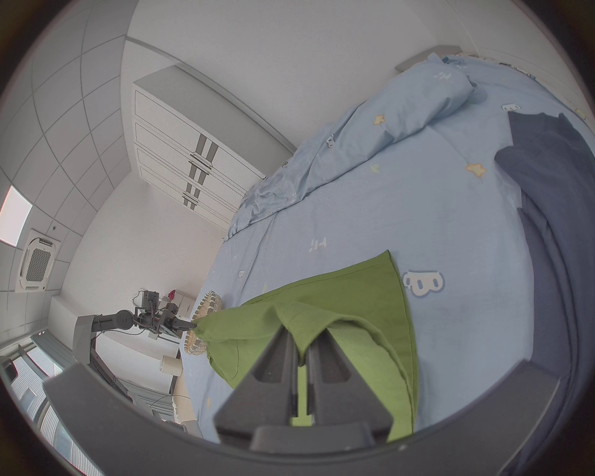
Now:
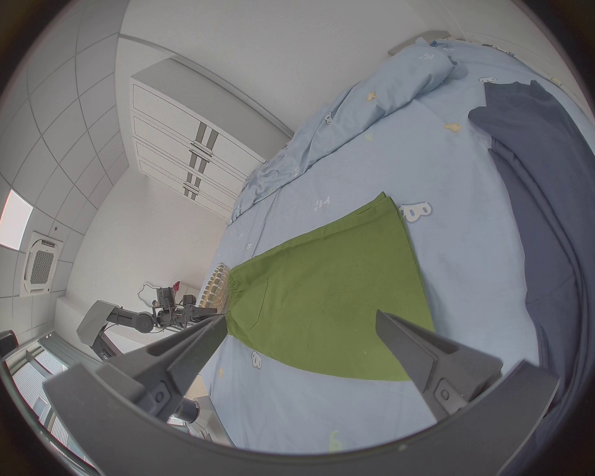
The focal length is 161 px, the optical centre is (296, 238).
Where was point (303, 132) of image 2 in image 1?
[303, 152]
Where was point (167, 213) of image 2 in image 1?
[166, 220]
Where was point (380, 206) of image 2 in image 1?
[383, 268]
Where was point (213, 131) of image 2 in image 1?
[213, 144]
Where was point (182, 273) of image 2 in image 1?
[178, 282]
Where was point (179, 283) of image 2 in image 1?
[175, 291]
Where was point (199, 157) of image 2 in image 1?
[198, 169]
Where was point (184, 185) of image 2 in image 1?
[183, 194]
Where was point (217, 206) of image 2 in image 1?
[215, 218]
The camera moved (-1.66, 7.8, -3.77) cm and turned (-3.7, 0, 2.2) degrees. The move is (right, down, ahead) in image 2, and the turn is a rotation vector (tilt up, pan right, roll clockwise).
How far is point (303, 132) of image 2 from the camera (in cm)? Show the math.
Match in image 1: (303, 152)
Lens distortion: too large to triangulate
Depth by eye ≈ 65.5 cm
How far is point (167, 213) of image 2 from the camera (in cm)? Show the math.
Match in image 1: (166, 220)
Lens distortion: too large to triangulate
Depth by eye ≈ 235.4 cm
